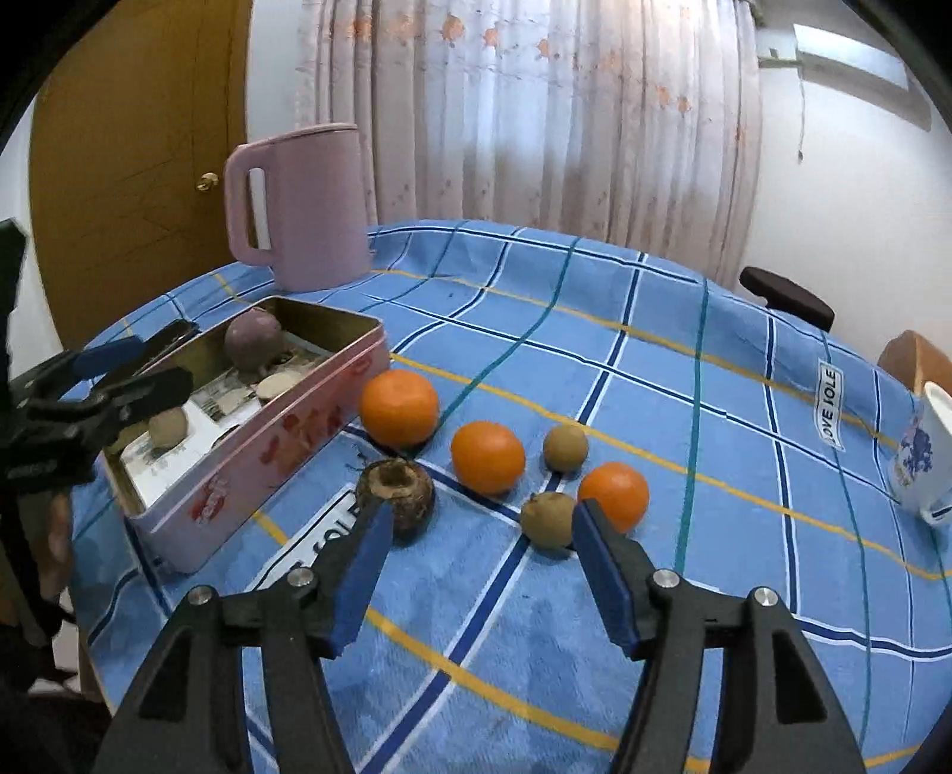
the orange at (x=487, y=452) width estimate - 3.6 cm
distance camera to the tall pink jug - 35.5 cm
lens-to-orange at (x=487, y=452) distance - 17.4 cm
